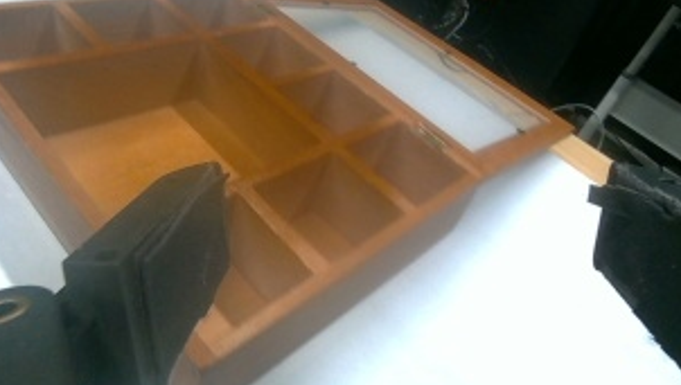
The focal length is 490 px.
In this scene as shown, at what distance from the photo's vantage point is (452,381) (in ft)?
0.801

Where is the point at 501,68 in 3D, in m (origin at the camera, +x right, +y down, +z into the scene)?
(0.650, -0.499, 1.913)

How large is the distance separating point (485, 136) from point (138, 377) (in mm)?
389

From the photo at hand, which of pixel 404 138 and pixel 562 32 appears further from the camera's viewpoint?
pixel 562 32

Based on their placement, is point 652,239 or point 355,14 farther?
point 355,14

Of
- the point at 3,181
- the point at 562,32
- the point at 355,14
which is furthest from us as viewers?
the point at 562,32

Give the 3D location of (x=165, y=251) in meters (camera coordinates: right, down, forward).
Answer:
(-0.025, 0.008, 0.072)

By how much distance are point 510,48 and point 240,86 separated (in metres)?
1.753

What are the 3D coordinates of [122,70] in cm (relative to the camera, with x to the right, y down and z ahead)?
(-12.9, -7.3, 29.8)

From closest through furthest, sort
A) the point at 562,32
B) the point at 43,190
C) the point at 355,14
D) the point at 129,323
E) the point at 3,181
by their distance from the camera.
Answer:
1. the point at 129,323
2. the point at 43,190
3. the point at 3,181
4. the point at 355,14
5. the point at 562,32

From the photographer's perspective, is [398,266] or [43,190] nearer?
[43,190]

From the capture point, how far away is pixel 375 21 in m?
0.510

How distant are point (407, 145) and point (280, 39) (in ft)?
0.423

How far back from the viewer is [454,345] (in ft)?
0.852

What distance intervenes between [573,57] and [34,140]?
163.3cm

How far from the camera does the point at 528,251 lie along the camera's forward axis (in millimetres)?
326

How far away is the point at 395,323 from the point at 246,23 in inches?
9.09

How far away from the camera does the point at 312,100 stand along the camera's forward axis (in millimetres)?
341

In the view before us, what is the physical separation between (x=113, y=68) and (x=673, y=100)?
1.631 metres

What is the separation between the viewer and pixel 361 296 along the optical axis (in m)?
0.261

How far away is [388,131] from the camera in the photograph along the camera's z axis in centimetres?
30.8

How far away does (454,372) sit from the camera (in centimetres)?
24.8

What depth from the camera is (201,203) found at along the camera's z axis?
0.277 ft
